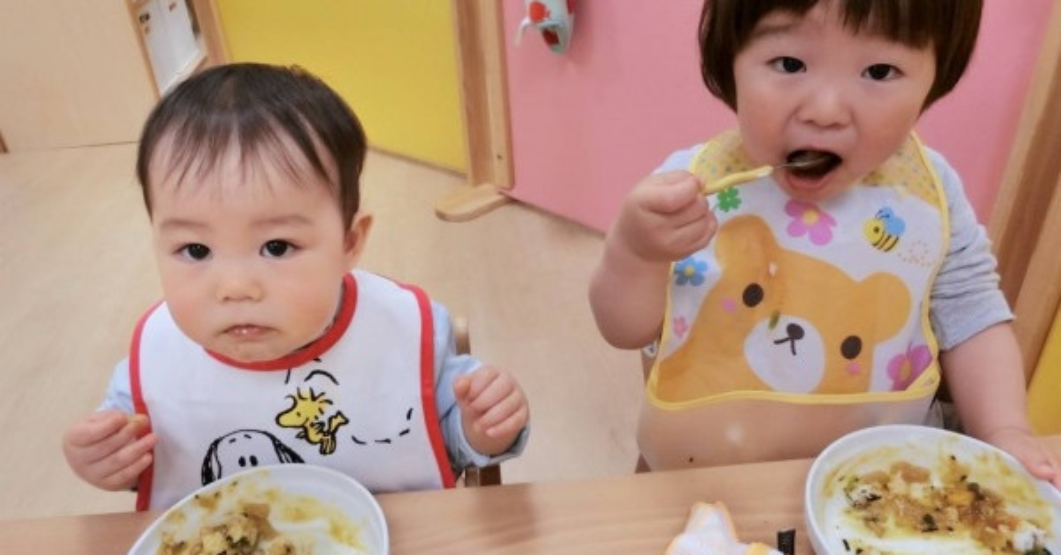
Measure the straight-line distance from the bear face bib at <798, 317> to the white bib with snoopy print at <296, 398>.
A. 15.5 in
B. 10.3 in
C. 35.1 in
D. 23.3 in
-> A
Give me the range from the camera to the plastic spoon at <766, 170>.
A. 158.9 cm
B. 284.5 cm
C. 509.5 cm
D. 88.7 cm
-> D
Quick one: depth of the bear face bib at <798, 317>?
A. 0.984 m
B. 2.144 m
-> A
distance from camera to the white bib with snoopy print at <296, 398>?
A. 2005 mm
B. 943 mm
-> B
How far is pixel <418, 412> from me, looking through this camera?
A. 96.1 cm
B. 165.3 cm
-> A
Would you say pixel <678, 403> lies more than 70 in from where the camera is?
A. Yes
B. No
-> B
